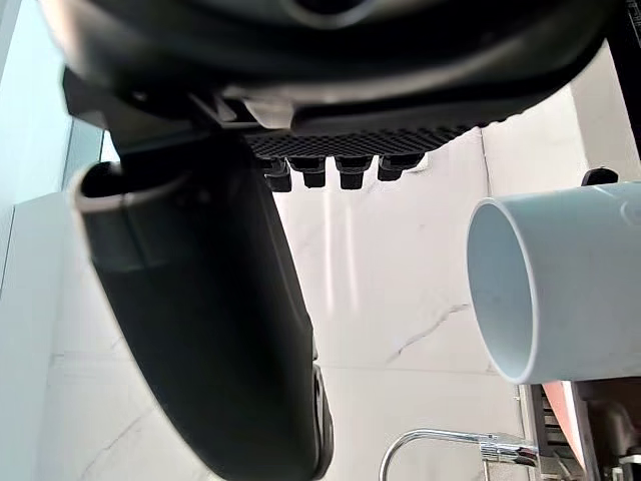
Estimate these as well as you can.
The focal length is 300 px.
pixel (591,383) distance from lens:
14.1 cm.
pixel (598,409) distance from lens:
13.9 cm.
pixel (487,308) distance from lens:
16.1 cm.
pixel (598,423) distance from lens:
13.8 cm.
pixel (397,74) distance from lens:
4.5 cm.
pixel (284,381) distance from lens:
6.1 cm.
